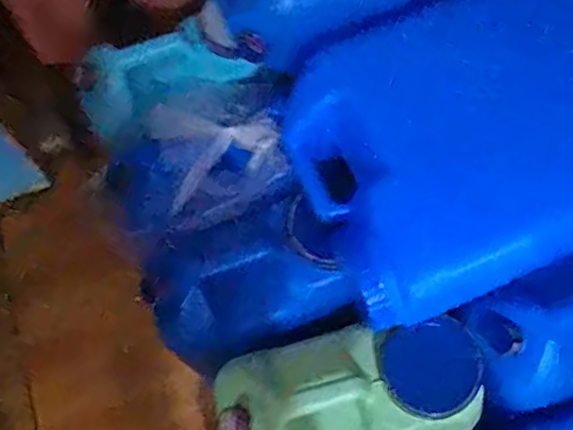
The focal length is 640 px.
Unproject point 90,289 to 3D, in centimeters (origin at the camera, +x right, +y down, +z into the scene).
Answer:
(-37.2, 14.1, 125.1)

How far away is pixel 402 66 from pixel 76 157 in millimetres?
761

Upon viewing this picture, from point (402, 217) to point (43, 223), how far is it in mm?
767

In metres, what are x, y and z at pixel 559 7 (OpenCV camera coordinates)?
(0.321, -0.244, 0.720)

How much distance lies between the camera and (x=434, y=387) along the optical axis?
74.7 centimetres

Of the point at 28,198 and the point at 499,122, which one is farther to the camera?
the point at 28,198

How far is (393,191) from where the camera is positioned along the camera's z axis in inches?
30.36

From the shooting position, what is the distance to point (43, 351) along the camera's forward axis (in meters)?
1.189

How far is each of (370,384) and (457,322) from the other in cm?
12.8

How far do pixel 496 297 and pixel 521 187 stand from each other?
0.135 meters

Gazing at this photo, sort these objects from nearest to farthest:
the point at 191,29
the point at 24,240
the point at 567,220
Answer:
the point at 567,220 → the point at 191,29 → the point at 24,240

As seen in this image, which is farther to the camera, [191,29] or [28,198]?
[28,198]

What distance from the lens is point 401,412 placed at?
0.759 m

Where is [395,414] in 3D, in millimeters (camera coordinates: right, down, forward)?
(131, 237, 759)

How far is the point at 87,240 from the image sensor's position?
1.277 metres

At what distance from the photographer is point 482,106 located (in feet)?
2.434

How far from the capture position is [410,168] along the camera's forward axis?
764 millimetres

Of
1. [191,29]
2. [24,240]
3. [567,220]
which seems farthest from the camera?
[24,240]

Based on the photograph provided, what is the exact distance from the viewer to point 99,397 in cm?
116.9

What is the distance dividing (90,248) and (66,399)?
28.5cm

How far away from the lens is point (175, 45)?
0.936 metres

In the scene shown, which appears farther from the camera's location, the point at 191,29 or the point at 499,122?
the point at 191,29

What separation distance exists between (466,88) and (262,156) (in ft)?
0.922
